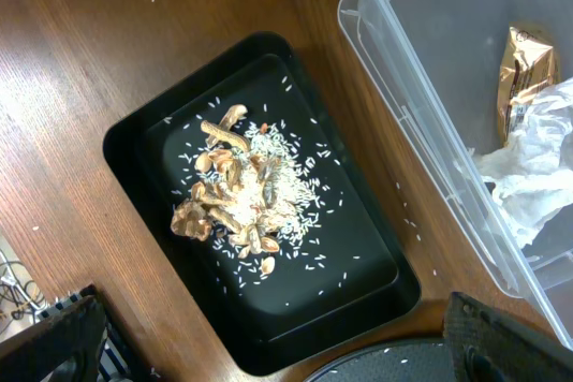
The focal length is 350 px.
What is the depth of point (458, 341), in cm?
8.9
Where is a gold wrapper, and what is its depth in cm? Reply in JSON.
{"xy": [528, 72], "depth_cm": 27.0}
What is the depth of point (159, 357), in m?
0.39
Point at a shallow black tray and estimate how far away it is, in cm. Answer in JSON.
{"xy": [280, 321], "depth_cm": 36.3}
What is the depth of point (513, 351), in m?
0.07
